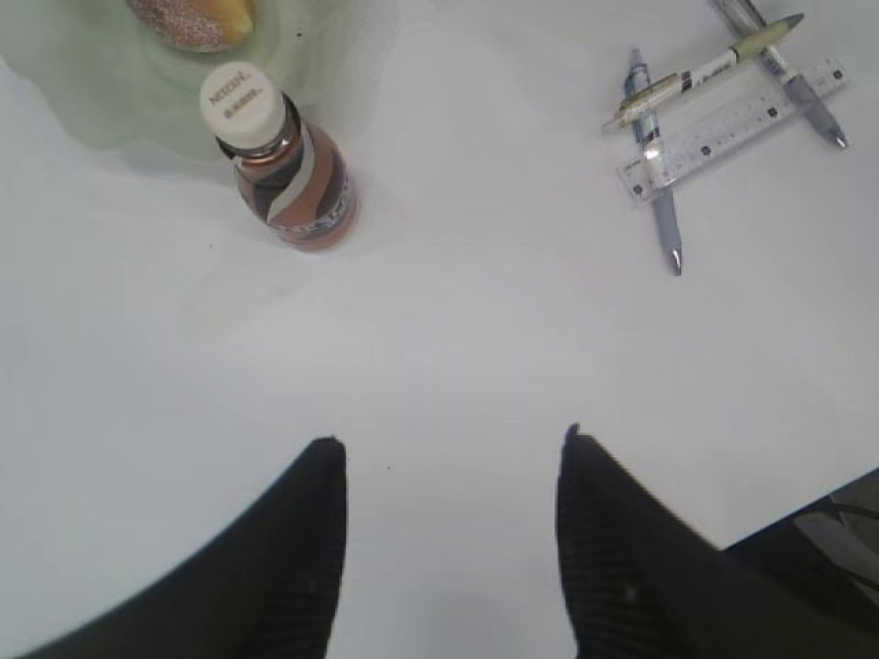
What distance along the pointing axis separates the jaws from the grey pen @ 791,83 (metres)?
0.358
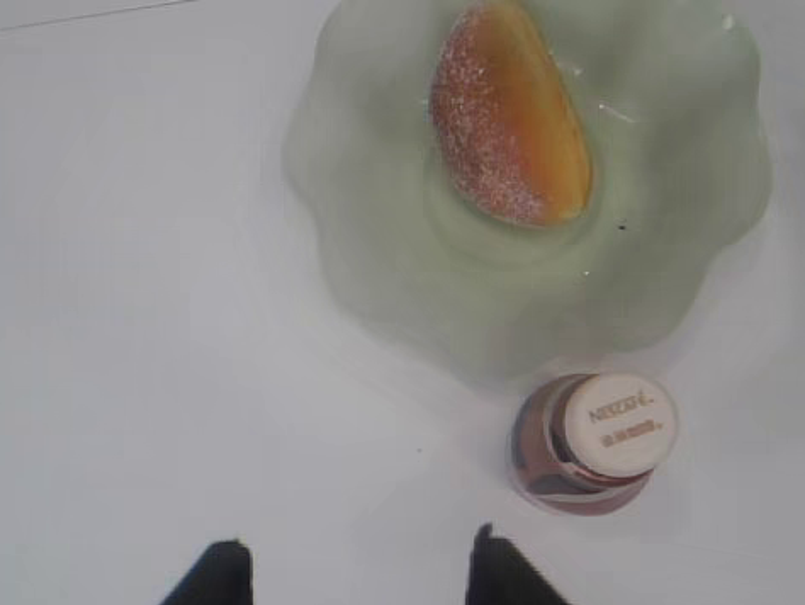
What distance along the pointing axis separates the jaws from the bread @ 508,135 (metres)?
0.291
